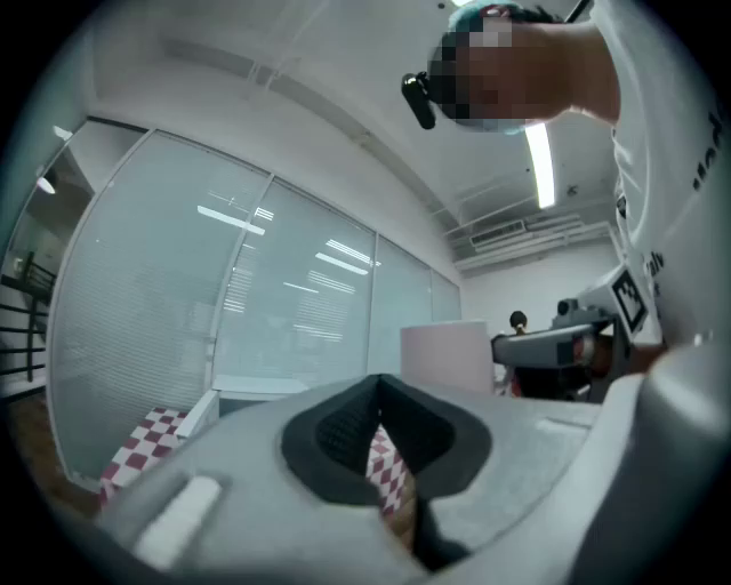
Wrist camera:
The distance between the camera and pixel (x=250, y=345) comes out to three feet.
The front-to-back separation from pixel (x=224, y=245) back to pixel (x=355, y=223) is three feet.
The picture puts pixel (x=467, y=245) at a depth of eleven feet.
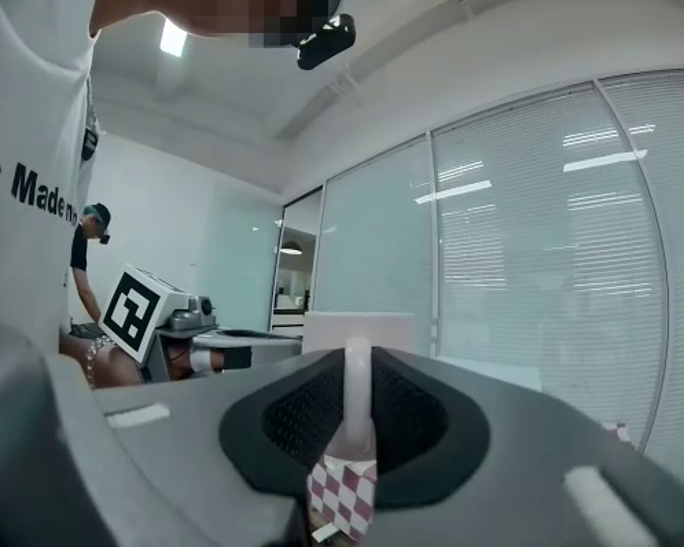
The distance between the camera and pixel (x=327, y=140) comes out to eight feet.
The front-to-back separation from pixel (x=482, y=144) back to pixel (x=220, y=161) is five feet.
The picture puts pixel (x=271, y=184) at a depth of ten feet.
